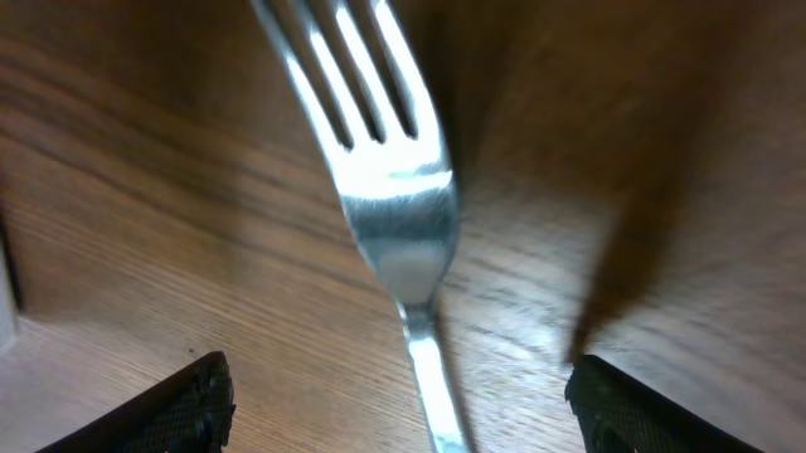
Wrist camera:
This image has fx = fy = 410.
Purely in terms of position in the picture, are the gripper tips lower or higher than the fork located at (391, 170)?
lower
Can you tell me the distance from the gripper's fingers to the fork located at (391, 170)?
4.7cm
